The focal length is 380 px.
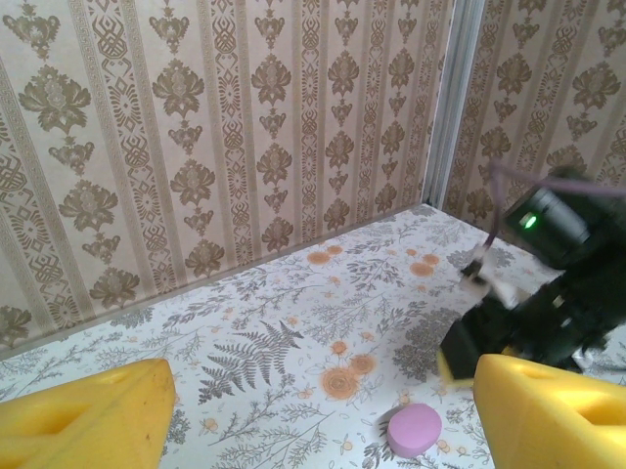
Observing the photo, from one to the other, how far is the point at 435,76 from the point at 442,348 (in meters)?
0.621

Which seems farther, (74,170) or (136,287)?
(136,287)

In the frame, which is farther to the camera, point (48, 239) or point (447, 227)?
point (447, 227)

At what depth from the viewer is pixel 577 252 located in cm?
29.2

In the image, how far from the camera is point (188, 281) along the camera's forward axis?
64.4cm

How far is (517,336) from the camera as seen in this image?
12.80 inches

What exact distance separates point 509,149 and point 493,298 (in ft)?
1.710

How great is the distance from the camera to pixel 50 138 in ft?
1.463

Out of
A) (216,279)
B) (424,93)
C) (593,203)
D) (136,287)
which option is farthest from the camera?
(424,93)

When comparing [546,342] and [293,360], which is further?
[293,360]

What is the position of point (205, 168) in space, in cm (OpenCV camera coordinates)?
(-16.8, -10.1, 57.7)

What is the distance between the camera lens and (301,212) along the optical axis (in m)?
0.730

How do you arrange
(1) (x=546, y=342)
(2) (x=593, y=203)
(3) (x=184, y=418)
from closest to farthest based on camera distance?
(2) (x=593, y=203) → (1) (x=546, y=342) → (3) (x=184, y=418)

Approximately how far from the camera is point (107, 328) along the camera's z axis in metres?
0.526

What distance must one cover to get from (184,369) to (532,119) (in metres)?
0.725

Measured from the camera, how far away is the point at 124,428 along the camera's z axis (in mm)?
73

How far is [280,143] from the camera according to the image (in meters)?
0.636

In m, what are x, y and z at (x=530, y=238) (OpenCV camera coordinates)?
(0.174, 0.003, 0.308)

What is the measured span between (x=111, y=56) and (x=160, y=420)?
48.6cm

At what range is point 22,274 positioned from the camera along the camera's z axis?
1.605 feet

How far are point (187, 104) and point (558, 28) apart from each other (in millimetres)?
616

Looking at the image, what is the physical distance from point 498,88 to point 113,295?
2.573ft

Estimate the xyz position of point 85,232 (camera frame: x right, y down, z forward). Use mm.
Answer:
(-313, -4, 513)
